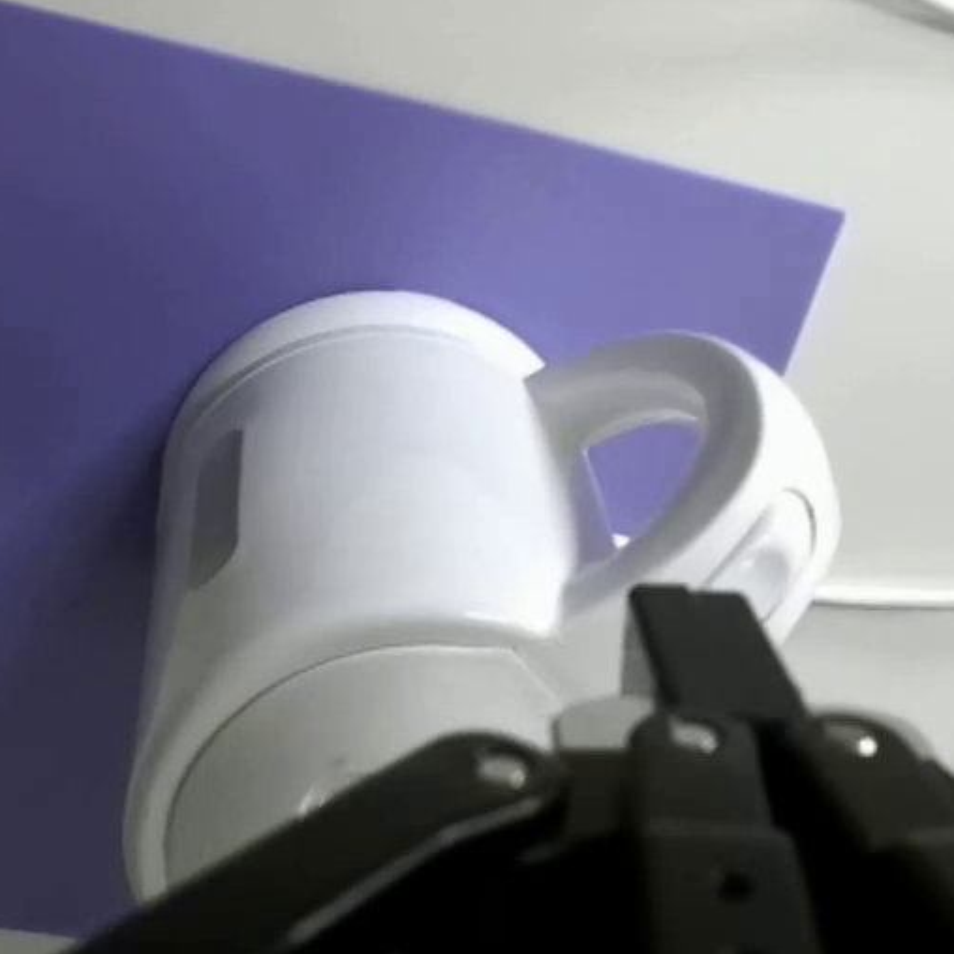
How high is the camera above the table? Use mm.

The camera is at 406 mm.

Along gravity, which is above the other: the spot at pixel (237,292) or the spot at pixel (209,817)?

It's the spot at pixel (209,817).

